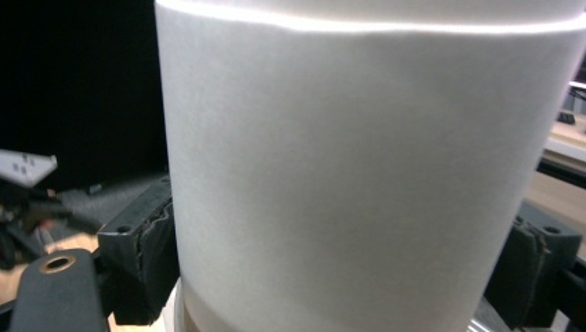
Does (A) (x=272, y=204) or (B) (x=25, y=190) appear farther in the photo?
(B) (x=25, y=190)

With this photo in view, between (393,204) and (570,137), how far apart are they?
1.502m

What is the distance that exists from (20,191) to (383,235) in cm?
43.7

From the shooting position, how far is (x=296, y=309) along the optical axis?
0.055 m

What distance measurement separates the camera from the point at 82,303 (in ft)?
0.170

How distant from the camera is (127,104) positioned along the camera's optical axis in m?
1.197

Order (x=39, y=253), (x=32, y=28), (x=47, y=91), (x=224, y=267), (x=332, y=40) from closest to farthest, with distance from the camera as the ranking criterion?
(x=332, y=40) → (x=224, y=267) → (x=39, y=253) → (x=32, y=28) → (x=47, y=91)

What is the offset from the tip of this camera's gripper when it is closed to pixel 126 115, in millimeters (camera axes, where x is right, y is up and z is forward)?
(-684, 211, 1104)

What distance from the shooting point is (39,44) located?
966 millimetres

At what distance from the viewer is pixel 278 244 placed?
0.050 m

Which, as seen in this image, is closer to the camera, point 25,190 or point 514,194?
point 514,194

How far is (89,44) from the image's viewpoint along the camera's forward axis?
104.1cm

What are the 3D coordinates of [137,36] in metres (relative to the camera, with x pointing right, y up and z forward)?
(-0.567, 0.472, 1.092)

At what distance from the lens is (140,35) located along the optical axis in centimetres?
109.4

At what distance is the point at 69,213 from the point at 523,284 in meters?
0.469

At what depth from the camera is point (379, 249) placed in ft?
0.158

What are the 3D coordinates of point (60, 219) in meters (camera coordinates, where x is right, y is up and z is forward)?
(-0.296, -0.068, 0.379)

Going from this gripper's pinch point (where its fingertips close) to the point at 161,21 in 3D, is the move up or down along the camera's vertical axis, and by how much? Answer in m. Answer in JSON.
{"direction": "up", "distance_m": 0.030}

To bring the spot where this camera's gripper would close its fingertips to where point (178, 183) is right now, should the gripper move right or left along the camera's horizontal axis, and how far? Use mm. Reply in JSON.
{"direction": "left", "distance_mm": 31}

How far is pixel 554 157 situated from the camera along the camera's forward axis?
1106 mm

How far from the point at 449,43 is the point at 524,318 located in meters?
0.065

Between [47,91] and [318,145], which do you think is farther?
[47,91]

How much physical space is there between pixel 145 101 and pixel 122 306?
1.309 metres

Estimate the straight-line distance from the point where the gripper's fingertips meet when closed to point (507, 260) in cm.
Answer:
6.2

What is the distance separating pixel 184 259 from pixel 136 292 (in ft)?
0.040

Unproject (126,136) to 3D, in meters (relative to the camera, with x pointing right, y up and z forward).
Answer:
(-0.696, 0.123, 1.254)

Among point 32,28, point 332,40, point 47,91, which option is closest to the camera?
point 332,40
